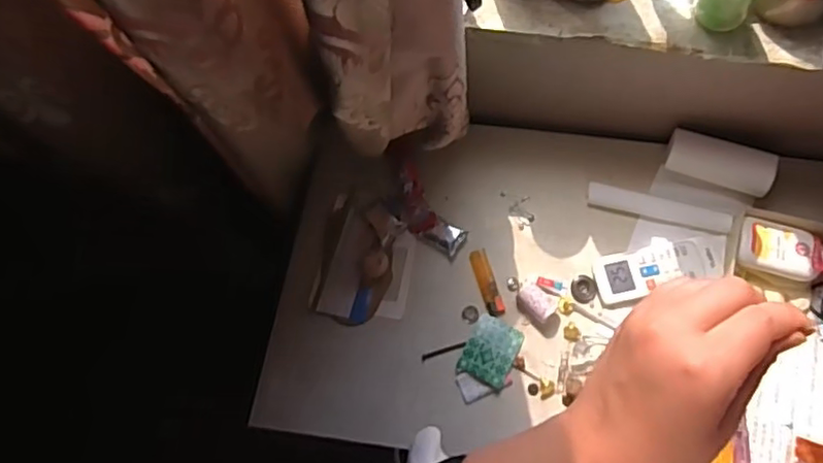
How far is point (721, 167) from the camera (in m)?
0.742
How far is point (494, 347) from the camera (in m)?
0.697
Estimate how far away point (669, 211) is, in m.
0.763
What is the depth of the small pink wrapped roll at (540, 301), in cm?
70.4
